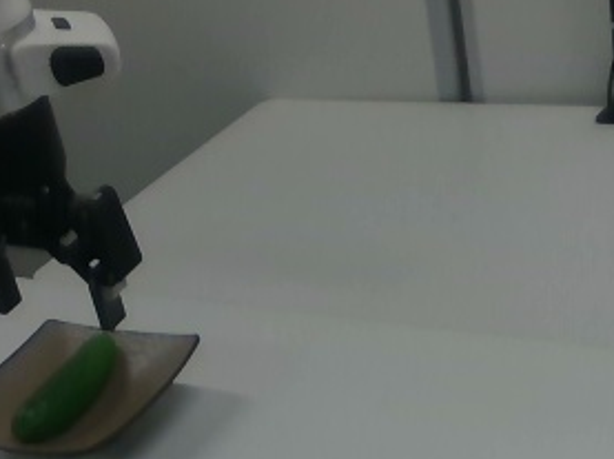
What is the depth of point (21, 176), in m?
0.853
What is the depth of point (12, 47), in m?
0.810
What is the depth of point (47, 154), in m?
0.862
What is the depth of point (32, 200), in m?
0.881
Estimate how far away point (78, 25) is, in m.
0.847
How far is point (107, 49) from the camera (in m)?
0.836
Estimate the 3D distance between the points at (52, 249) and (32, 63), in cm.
12.9
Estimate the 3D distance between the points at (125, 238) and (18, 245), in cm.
7.9
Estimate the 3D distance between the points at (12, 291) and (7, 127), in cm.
16.5
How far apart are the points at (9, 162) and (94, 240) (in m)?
0.072
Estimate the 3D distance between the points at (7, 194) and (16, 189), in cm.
0.6
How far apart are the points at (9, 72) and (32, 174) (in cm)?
7.0
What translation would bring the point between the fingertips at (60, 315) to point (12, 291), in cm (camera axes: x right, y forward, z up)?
-3.8, 1.5, 1.8
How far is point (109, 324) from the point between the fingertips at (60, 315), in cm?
5.0
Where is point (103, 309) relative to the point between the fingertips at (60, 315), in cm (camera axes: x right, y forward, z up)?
3.7, -3.9, 0.2
